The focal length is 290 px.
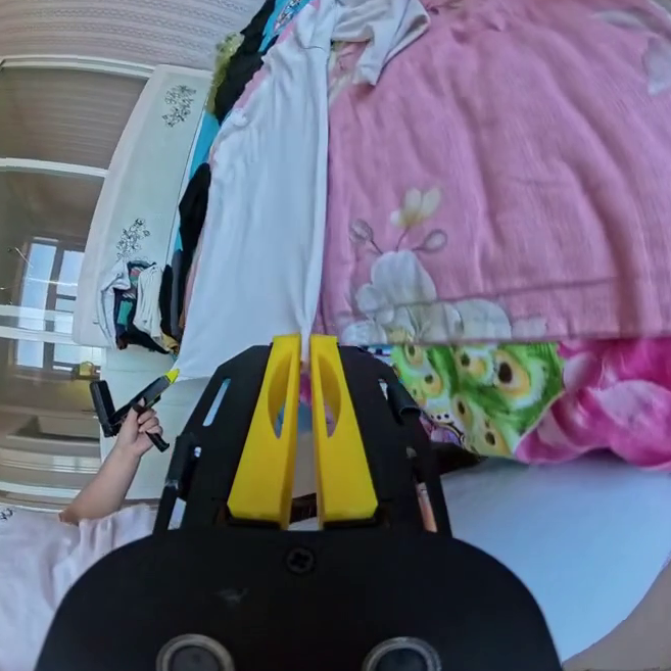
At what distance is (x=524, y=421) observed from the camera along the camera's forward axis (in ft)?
0.588

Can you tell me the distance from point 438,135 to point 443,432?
0.267 metres

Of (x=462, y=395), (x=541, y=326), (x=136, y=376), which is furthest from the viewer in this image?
(x=136, y=376)

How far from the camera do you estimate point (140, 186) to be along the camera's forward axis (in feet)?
4.744

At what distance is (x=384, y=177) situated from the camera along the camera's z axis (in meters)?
0.258

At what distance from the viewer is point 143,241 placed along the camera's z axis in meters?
1.482

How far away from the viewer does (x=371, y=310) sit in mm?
274

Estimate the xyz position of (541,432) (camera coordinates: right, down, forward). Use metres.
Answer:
(0.146, 0.066, 0.169)

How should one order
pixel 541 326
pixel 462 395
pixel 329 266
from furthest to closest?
pixel 329 266, pixel 462 395, pixel 541 326

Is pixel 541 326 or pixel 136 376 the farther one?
pixel 136 376

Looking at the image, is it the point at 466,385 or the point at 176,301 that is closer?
the point at 466,385

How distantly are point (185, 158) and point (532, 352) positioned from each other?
2.185 metres

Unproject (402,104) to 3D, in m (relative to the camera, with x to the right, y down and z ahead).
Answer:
(0.076, -0.237, 0.242)

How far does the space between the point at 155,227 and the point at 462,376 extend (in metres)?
1.918

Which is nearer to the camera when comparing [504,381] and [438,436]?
[504,381]

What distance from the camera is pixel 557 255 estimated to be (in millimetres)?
149

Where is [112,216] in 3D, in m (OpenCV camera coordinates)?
(-1.358, -0.756, 1.365)

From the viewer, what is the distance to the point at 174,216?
1.576 m

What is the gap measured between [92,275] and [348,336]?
1.817 meters

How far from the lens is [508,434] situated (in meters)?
0.191

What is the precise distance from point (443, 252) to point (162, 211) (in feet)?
6.266

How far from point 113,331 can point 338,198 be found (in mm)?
1317

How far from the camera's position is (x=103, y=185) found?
51.76 inches
